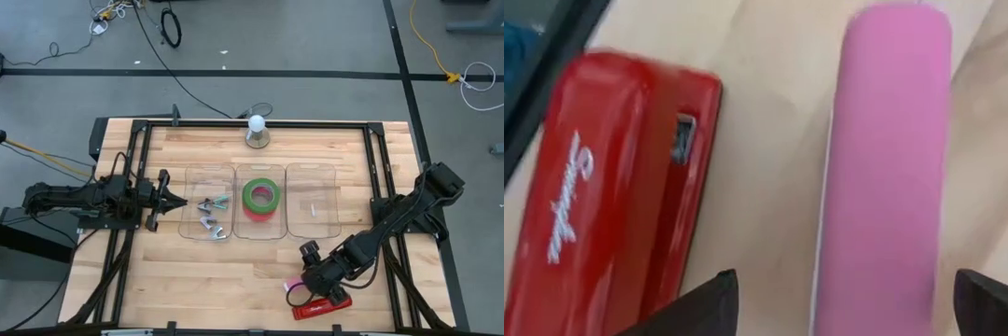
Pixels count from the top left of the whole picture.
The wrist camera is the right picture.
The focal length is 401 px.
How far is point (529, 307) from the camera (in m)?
0.114
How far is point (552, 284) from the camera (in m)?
0.113
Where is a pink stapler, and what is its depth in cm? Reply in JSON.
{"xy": [883, 205], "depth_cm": 10.0}
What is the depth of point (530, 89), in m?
0.169
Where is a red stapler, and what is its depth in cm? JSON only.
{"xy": [606, 228], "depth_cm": 11.4}
